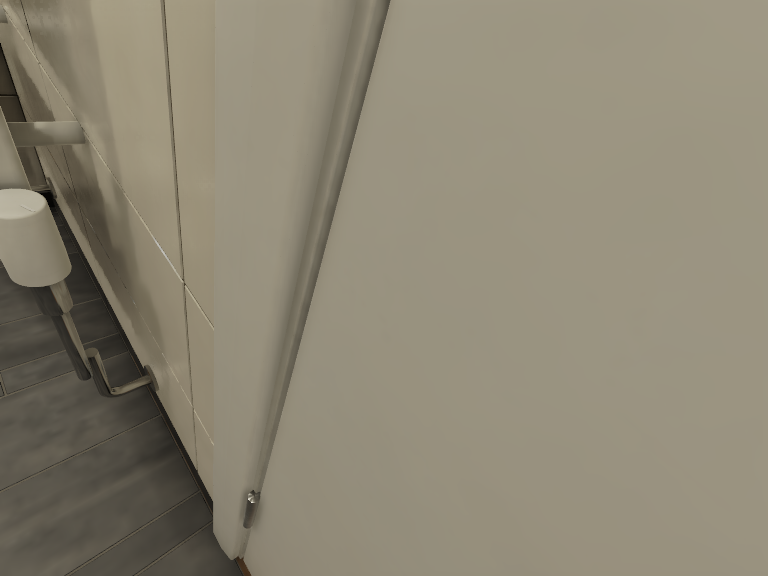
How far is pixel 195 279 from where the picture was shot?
260mm

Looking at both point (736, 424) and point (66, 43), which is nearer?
point (736, 424)

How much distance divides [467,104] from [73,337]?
1.593 feet

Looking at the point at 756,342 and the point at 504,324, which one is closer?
the point at 756,342

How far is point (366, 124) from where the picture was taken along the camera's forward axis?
11.0cm

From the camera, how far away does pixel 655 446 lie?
8.0 centimetres

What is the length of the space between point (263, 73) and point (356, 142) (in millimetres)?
35

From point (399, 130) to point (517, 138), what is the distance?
0.035 metres

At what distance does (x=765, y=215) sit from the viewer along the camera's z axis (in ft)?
0.189

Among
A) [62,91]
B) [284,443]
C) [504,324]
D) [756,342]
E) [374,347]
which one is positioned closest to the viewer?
[756,342]

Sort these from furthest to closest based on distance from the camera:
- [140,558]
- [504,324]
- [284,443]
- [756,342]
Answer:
[140,558] → [284,443] → [504,324] → [756,342]

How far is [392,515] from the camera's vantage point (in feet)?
0.569

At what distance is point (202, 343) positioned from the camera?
0.300 metres

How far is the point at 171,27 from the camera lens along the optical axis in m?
0.168

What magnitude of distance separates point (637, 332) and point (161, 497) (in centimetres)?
69.3

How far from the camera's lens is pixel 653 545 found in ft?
0.285

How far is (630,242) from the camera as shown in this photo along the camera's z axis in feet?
0.235

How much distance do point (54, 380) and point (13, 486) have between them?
0.545ft

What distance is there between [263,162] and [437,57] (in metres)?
0.070

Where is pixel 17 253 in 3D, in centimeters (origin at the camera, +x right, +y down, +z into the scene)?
(-29.6, -2.8, 30.2)

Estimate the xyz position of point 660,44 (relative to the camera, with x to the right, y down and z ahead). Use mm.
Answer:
(44, -39, 60)

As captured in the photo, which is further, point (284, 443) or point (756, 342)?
point (284, 443)

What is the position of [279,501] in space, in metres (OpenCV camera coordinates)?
(-0.085, 0.174, 0.304)
